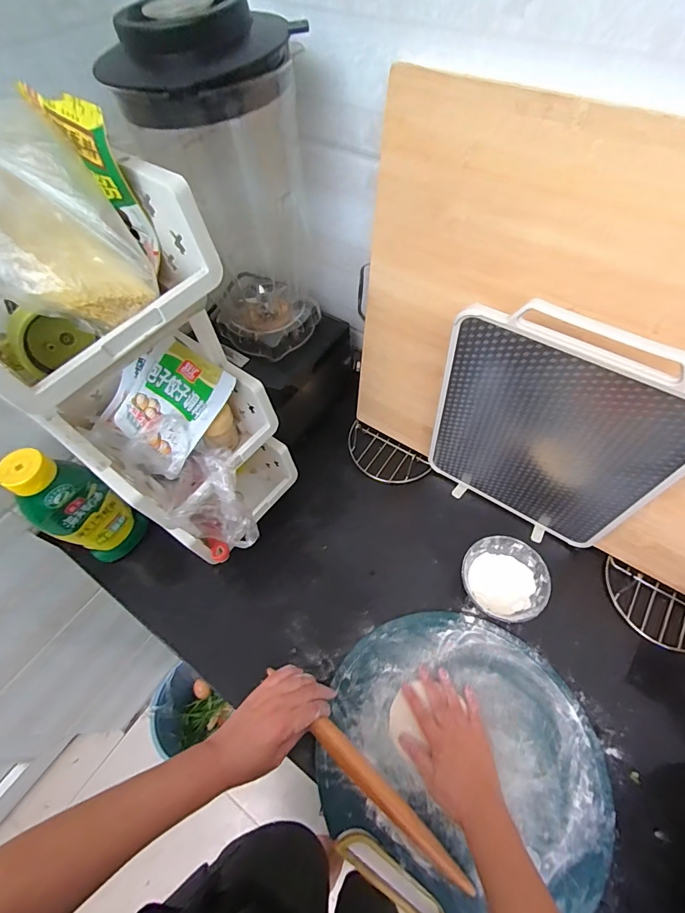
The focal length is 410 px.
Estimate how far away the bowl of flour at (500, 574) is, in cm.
61.4
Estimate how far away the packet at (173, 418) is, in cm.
52.2
